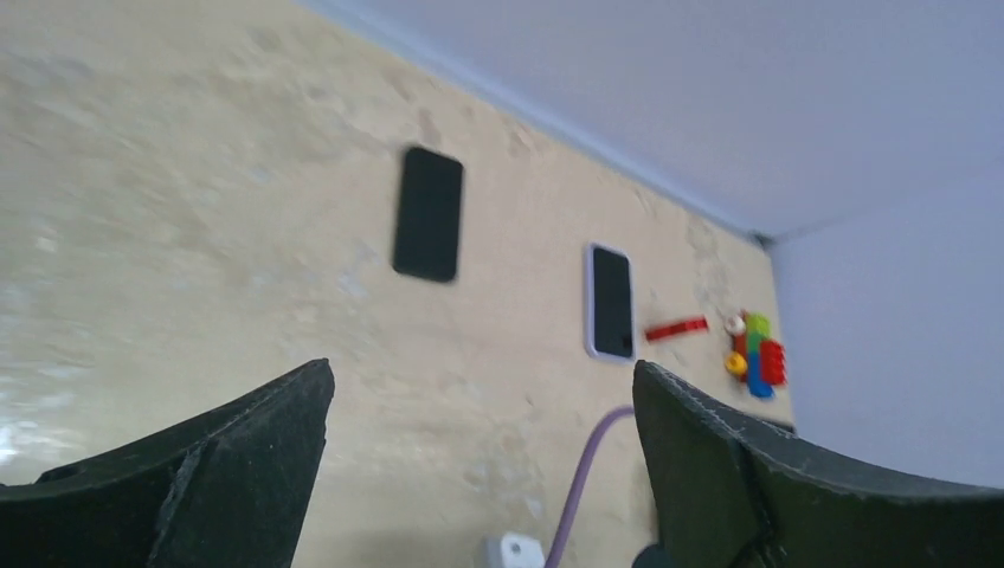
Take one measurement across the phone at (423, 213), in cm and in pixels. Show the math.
Real size ≈ 6.7 cm
Opposite edges: (398, 211), (459, 218)
Apparent size = sqrt((459 - 398)^2 + (218 - 211)^2) = 61 px
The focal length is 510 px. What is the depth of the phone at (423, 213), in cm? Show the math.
Depth = focal length * real size / apparent size = 510 * 6.7 / 61 = 56.0 cm
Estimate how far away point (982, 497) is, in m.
0.042
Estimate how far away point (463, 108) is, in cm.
60.7
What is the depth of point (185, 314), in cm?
38.3
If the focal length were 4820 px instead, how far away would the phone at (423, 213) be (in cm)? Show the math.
Depth = focal length * real size / apparent size = 4820 * 6.7 / 61 = 529.4 cm
